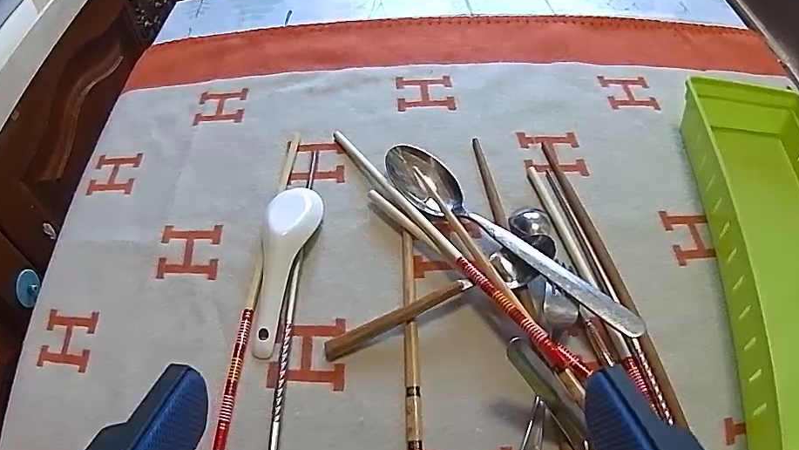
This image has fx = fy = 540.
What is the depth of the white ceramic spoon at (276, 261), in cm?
35.8
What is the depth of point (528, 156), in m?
0.382
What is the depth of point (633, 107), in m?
0.408
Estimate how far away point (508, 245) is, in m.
0.321
